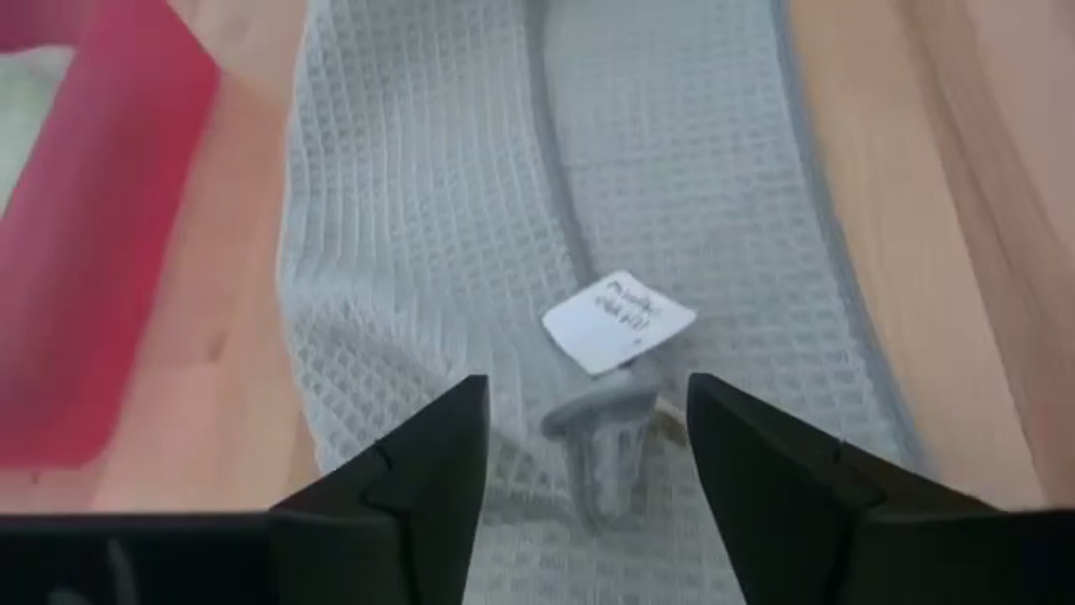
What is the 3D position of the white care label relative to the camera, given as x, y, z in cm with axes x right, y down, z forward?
2.5, 0.4, 18.2
